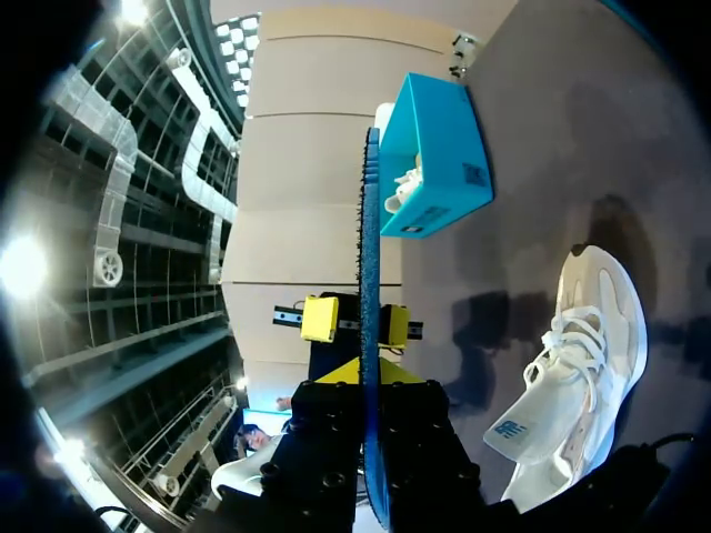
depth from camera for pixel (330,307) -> 13.1cm.
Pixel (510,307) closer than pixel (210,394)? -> Yes.
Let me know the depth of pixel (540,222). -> 25.8cm.
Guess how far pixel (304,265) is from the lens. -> 162.2cm.
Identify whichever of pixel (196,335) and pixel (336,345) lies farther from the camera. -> Pixel (196,335).
